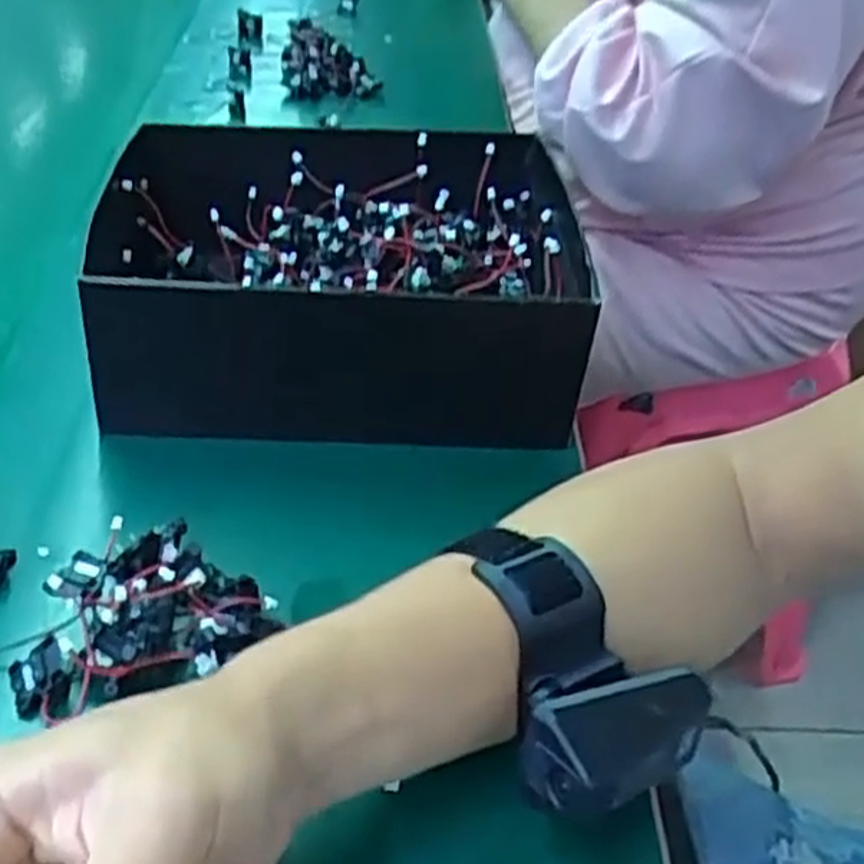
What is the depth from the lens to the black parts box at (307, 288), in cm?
52.3
